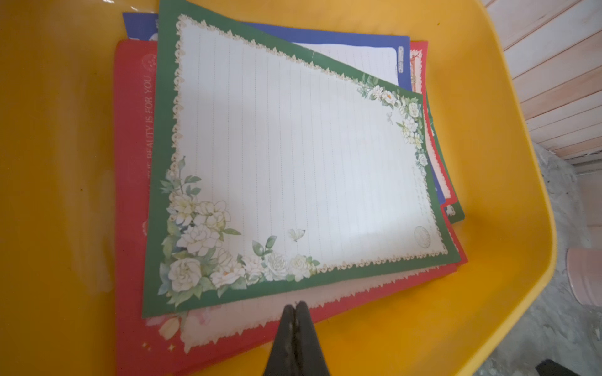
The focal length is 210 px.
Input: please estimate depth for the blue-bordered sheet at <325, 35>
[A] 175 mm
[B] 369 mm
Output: [A]
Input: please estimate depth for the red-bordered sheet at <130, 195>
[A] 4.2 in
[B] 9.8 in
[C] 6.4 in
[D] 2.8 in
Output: [A]
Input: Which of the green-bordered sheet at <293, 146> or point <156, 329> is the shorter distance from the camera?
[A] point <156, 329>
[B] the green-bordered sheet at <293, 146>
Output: [A]
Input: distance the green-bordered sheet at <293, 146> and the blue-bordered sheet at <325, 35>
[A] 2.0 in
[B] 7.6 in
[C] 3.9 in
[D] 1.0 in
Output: [C]
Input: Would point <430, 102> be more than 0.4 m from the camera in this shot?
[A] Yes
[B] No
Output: [B]
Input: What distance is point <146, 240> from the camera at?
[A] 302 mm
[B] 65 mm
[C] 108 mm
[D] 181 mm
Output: [C]
